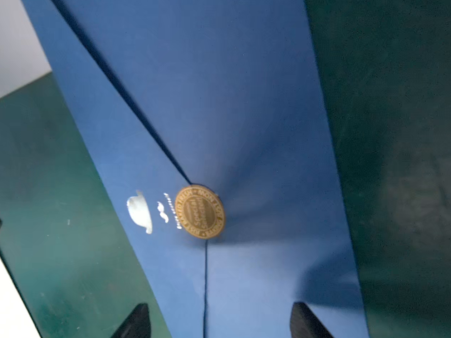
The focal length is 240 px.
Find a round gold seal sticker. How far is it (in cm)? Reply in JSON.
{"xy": [200, 212], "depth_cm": 11.0}
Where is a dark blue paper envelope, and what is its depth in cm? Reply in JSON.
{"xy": [206, 93], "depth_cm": 9.0}
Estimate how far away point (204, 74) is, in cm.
8.8
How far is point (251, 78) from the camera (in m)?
0.082
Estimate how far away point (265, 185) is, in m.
0.094
